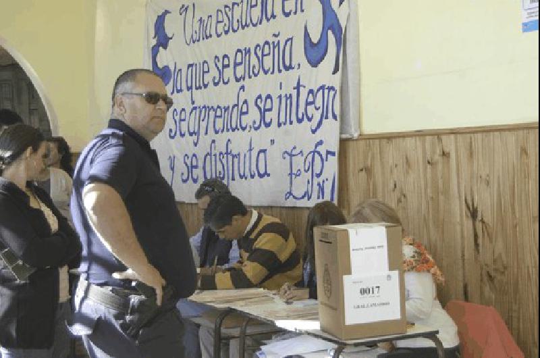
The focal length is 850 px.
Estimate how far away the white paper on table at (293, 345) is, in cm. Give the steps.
Edges: (264, 355), (333, 344)
Actual size: about 31.4 cm
Size in pixels = sqrt((333 - 264)^2 + (355 - 344)^2) = 70 px
Distance = focal length * actual size / size in pixels = 850 * 31.4 / 70 = 381.3 cm
